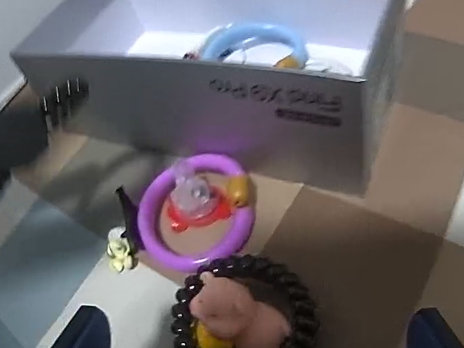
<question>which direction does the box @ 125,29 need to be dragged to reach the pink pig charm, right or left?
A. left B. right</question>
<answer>B.</answer>
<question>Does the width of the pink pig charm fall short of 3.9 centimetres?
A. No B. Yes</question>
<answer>B.</answer>
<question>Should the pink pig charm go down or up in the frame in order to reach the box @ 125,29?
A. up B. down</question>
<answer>A.</answer>
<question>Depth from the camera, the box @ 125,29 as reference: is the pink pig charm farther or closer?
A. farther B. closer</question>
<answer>B.</answer>
